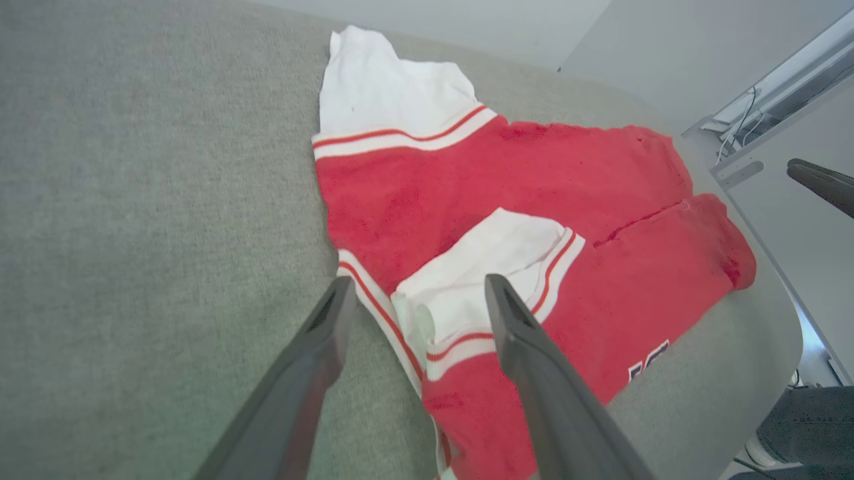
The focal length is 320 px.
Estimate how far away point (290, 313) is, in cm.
15.0
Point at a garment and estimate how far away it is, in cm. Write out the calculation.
Position in the image: (470, 195)
Edge pixels: (330, 50), (624, 386)
Size in pixels = sqrt((624 - 330)^2 + (386 - 50)^2) = 446 px
Actual size: about 31.1 cm
Depth = focal length * actual size / size in pixels = 320 * 31.1 / 446 = 22.3 cm
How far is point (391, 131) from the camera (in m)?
0.214
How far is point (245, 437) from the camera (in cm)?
5.5
